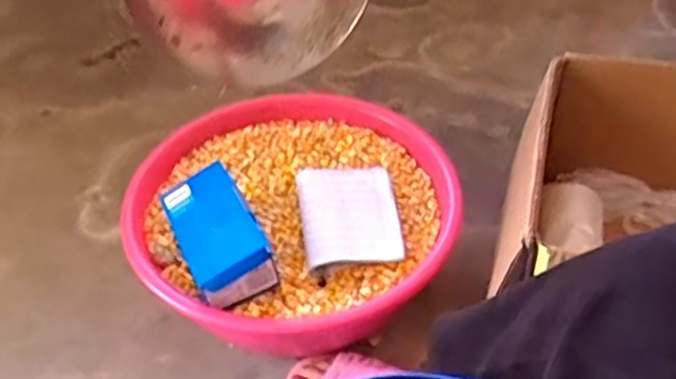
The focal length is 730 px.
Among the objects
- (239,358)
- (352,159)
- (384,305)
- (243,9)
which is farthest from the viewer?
(352,159)

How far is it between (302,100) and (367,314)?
1.074 feet

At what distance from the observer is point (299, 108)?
939 mm

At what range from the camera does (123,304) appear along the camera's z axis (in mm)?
852

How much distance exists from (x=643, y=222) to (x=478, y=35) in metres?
0.513

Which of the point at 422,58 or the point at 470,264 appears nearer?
the point at 470,264

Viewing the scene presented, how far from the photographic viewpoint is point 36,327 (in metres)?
0.842

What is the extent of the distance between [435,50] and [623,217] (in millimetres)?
499

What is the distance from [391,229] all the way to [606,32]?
690 millimetres

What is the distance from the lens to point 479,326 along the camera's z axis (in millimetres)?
502

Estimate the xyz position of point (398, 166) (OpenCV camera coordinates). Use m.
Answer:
(0.072, -0.028, 0.867)

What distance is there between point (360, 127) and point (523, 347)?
0.544m

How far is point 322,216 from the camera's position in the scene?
2.603 ft

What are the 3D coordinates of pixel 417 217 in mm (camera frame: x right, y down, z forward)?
(90, 32, 816)

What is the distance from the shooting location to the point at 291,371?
0.766 m

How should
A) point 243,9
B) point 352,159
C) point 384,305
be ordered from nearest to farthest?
point 243,9
point 384,305
point 352,159

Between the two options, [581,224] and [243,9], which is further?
[581,224]

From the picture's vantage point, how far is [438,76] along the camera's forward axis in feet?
3.883

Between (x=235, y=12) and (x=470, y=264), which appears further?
(x=470, y=264)

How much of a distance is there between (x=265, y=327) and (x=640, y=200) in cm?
51.1

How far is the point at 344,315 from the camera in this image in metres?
0.713

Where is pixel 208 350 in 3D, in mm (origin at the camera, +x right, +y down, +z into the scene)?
(-144, 180, 809)

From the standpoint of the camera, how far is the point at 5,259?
0.905 meters
